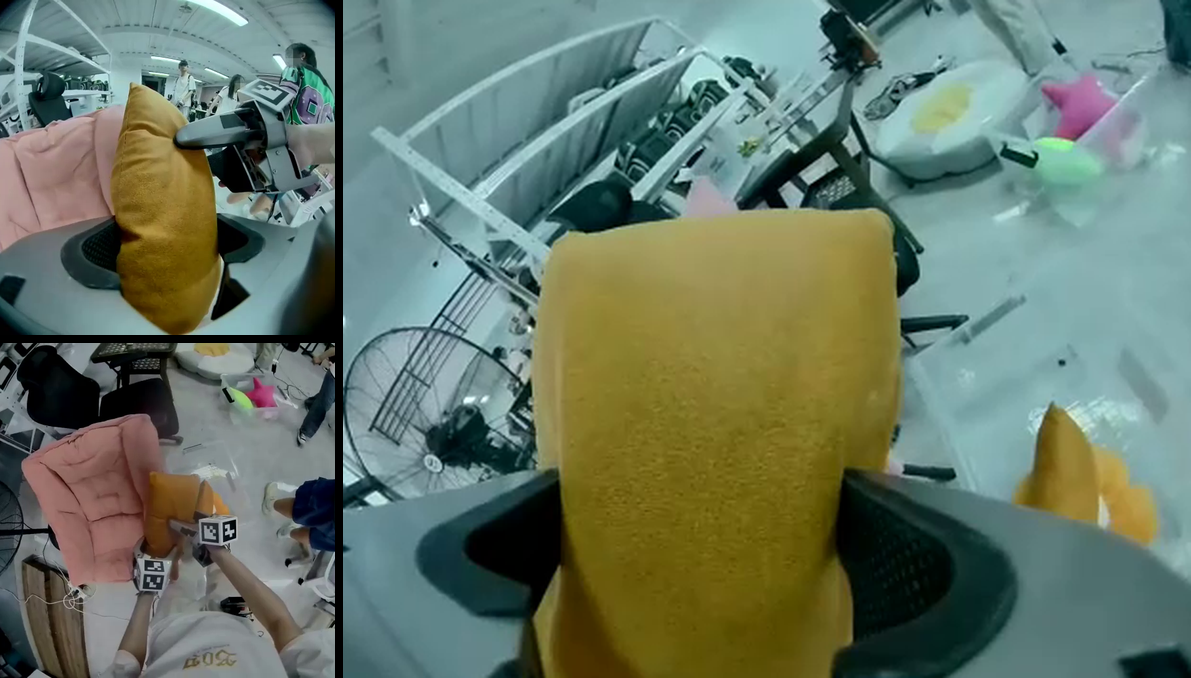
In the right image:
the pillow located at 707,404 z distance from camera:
8.4 centimetres
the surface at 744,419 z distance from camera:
8.5 centimetres
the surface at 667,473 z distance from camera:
7.9 centimetres
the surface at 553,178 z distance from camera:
107.8 centimetres
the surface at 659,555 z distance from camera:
7.5 centimetres
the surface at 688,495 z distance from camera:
7.9 centimetres
